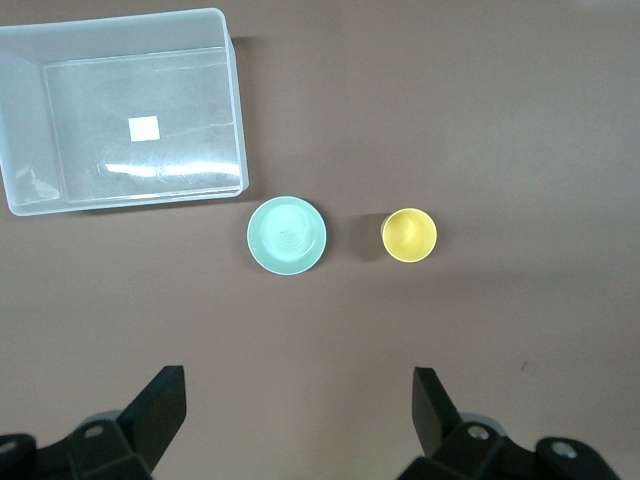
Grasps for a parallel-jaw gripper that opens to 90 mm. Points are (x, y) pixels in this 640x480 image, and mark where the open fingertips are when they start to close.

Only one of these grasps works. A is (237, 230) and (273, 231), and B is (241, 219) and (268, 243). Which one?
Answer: A

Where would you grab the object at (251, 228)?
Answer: [[267, 273], [278, 252]]

